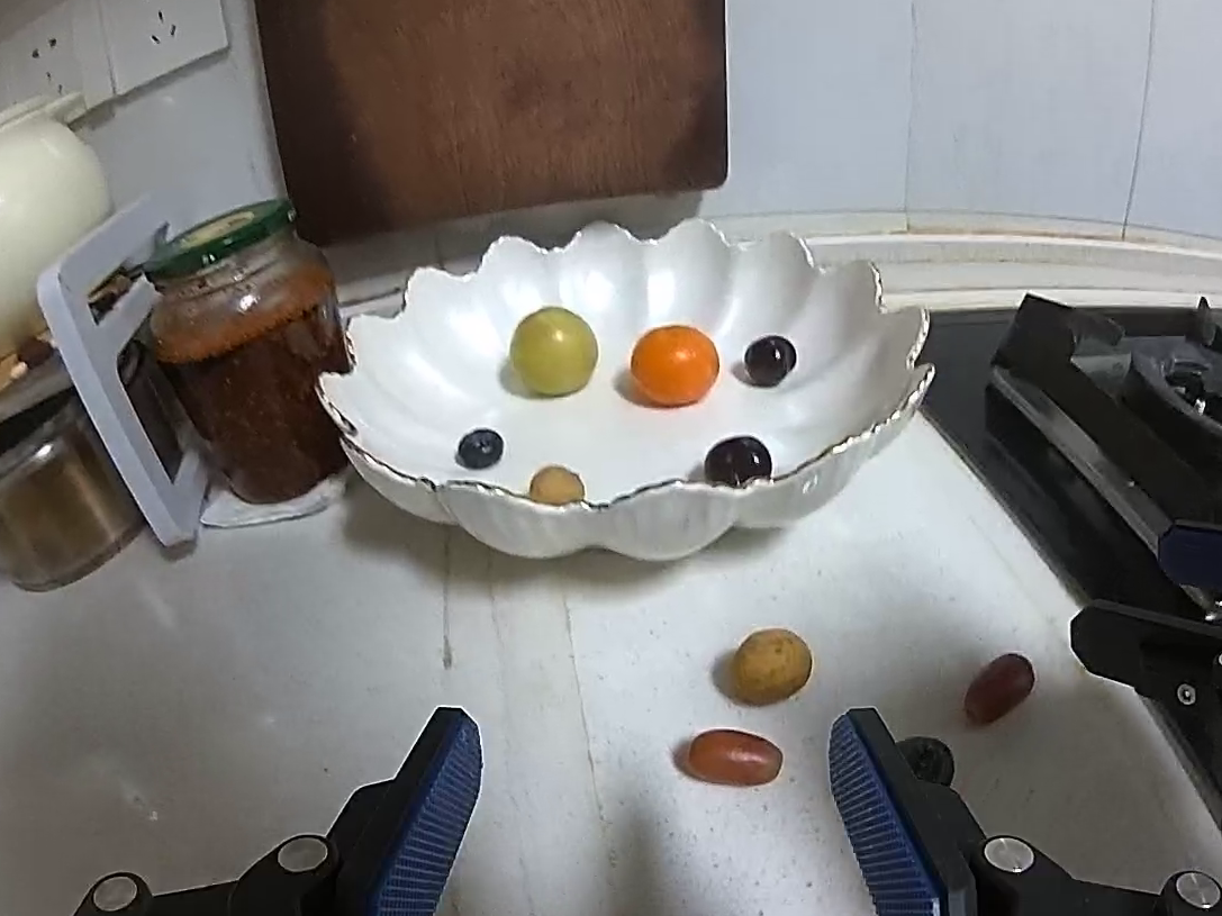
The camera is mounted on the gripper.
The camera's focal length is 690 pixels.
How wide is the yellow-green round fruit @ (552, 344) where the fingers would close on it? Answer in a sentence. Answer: Edge to edge, the yellow-green round fruit @ (552, 344) spans 4.7 cm.
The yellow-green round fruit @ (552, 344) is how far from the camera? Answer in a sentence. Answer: The picture puts the yellow-green round fruit @ (552, 344) at a depth of 34.9 cm.
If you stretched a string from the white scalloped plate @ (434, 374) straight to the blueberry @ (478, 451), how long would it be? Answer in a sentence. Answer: distance from the white scalloped plate @ (434, 374) to the blueberry @ (478, 451) is roughly 7.4 cm
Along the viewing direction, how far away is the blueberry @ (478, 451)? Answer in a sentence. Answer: The blueberry @ (478, 451) appears at a camera distance of 32.0 cm.
